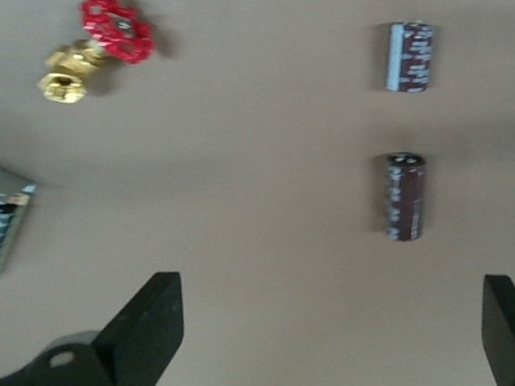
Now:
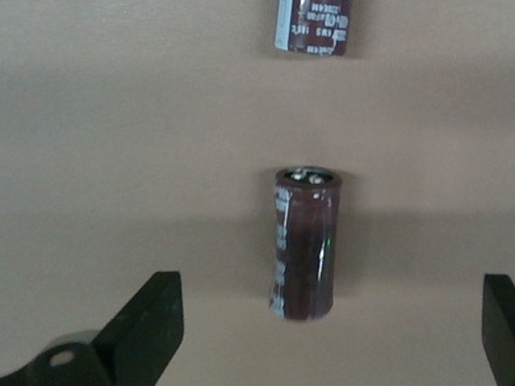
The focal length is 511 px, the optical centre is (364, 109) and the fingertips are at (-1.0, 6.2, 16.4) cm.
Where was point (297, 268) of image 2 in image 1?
[405, 211]
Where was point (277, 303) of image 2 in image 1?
[393, 232]
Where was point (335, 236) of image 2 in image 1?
[423, 191]
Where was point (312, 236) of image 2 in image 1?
[411, 193]
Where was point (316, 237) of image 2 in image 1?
[413, 193]
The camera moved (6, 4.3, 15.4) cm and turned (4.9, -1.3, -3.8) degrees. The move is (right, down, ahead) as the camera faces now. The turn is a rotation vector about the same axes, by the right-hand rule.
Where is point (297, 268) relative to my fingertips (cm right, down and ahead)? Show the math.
Same point in image 1: (405, 211)
Lens distortion: small
With the camera's turn undone = (405, 211) rotated by (-4.9, 1.3, 3.8) degrees = (409, 261)
Parallax in x = 409 − 297 = 112 px
Pixels from centre = 409 − 364 = 45 px
Depth = (focal length × move right − pixels from centre × move ahead) ÷ parallax = (511 × 6 − 45 × 15.4) ÷ 112 = (3066 − 693) ÷ 112 = 2373 ÷ 112 = 21.2 cm
Right of the camera = (x − centre x) × depth ÷ focal length = (297 − 364) × 21.2 ÷ 511 = -2.8 cm
Down from the camera = (y − centre y) × depth ÷ focal length = (268 − 109) × 21.2 ÷ 511 = 6.6 cm
From the fingertips = (right, down, depth) − fingertips = (-2.8, 6.6, 21.2) − (-1.0, 6.2, 16.4) = (-1.8, 0.4, 4.8) cm
Between the fingers? no
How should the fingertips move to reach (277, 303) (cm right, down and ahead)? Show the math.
Same point in image 1: (393, 232)
Lens distortion: small
With the camera's turn undone = (393, 232) rotated by (-4.9, 1.3, 3.8) degrees = (396, 282)
Parallax in x = 396 − 277 = 119 px
Pixels from centre = 396 − 364 = 32 px
Depth = (focal length × move right − pixels from centre × move ahead) ÷ parallax = (511 × 6 − 32 × 15.4) ÷ 119 = (3066 − 492.8) ÷ 119 = 2573.2 ÷ 119 = 21.6 cm
Right of the camera = (x − centre x) × depth ÷ focal length = (277 − 364) × 21.6 ÷ 511 = -3.7 cm
Down from the camera = (y − centre y) × depth ÷ focal length = (303 − 109) × 21.6 ÷ 511 = 8.2 cm
From the fingertips = (right, down, depth) − fingertips = (-3.7, 8.2, 21.6) − (-1.0, 6.2, 16.4) = (-2.7, 2.0, 5.2) cm
Between the fingers? no
